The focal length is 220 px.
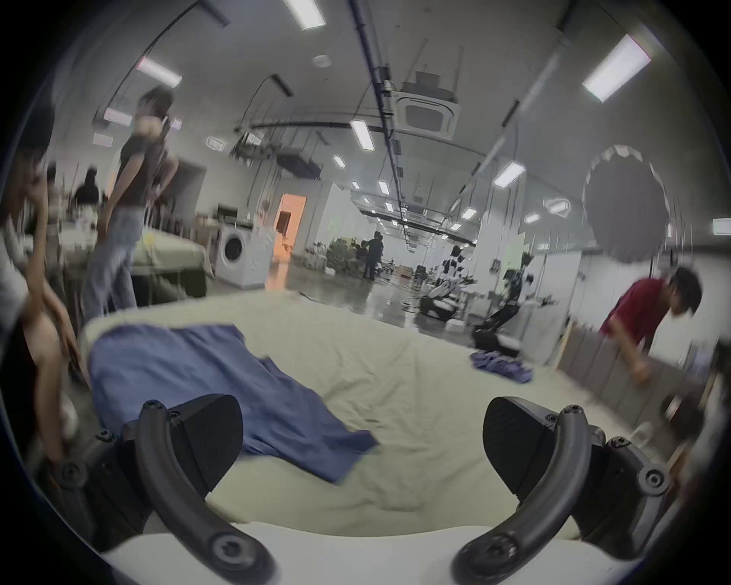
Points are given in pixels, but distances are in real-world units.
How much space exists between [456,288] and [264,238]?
3819 millimetres

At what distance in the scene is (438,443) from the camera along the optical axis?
0.368 metres

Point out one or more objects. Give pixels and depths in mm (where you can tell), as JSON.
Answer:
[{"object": "blue shirt", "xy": [206, 392]}, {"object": "green-sheeted bed", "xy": [396, 376], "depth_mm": 633}]

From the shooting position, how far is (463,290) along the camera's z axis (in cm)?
395.9

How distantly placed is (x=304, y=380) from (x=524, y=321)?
4.065 meters

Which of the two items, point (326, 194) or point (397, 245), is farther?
point (397, 245)

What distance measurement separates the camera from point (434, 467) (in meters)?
0.298

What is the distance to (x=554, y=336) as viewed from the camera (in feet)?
7.301

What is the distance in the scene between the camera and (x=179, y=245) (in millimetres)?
1093

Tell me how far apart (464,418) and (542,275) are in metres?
3.762

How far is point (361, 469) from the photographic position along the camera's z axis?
27.4cm

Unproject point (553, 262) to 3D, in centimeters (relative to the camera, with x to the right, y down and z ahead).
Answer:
(305.7, -50.2, 262.9)

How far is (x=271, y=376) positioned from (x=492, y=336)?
2747 mm

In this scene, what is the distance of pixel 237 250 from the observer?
2509mm

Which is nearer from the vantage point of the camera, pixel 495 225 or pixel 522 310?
pixel 522 310

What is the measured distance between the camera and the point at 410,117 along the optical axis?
2.761 metres

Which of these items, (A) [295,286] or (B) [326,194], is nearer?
(A) [295,286]

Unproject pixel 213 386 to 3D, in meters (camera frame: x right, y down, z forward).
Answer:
(-0.299, 0.184, 0.331)
